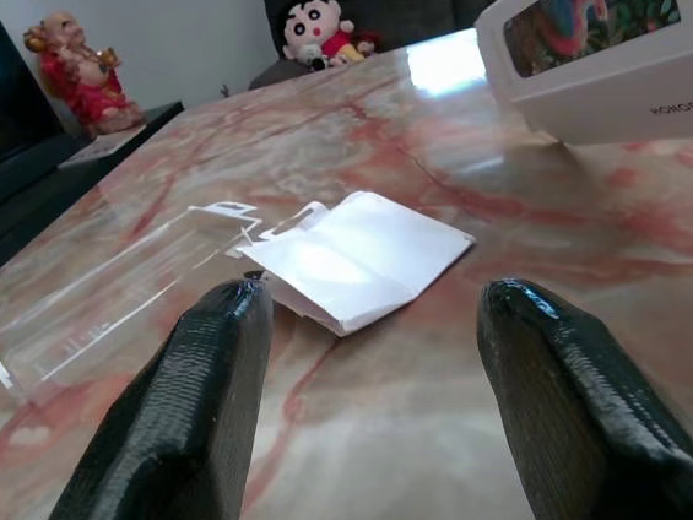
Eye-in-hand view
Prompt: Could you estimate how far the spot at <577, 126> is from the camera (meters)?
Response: 0.295 m

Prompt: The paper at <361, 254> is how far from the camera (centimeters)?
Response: 27.3 cm

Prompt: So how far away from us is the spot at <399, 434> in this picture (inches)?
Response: 7.2 in

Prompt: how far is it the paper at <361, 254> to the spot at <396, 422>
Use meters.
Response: 0.106 m

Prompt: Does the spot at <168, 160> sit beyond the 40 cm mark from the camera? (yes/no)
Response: Yes

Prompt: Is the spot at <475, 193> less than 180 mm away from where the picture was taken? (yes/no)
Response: No

